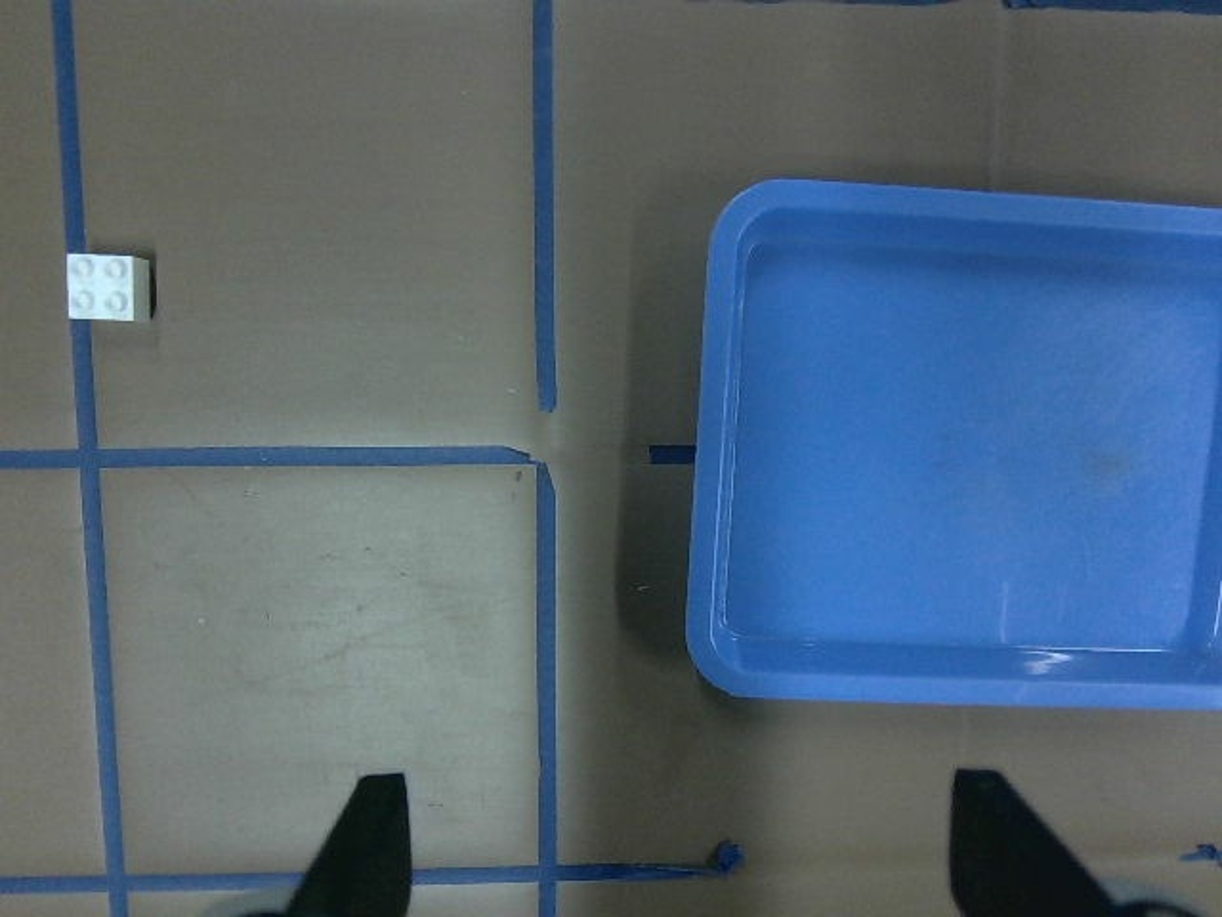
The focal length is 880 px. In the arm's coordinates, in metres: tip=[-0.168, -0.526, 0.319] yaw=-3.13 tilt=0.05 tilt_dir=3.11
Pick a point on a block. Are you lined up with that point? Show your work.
Block: at (107, 285)
Going straight down, the gripper lands at: (612, 502)
Gap right in the picture: about -0.256 m
Gap up in the picture: about 0.118 m
Picture right, in the arm's axes = (cos(yaw), sin(yaw)) = (cos(-3.13), sin(-3.13)) = (-1.000, -0.012)
Picture up, in the arm's axes = (-sin(yaw), cos(yaw)) = (0.012, -1.000)
Move = gap right * picture right + gap up * picture up = -0.256 * (-1.000, -0.012) + 0.118 * (0.012, -1.000) = (0.257, -0.115) m
Goal = tip + move = (-0.168, -0.526) + (0.257, -0.115) = (0.089, -0.641) m
Length of the move = sqrt(0.257^2 + (-0.115)^2) = 0.282 m
Lined up (within 0.02 m)? 0.282 >= 0.02, so no
